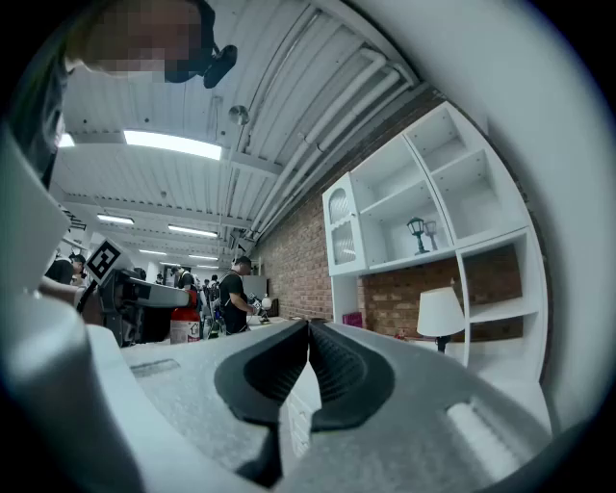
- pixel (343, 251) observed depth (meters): 0.89
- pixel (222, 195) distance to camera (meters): 2.60
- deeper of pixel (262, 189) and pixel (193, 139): pixel (262, 189)
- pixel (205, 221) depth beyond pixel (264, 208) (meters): 0.74
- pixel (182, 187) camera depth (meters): 2.17
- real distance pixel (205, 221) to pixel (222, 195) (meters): 1.05
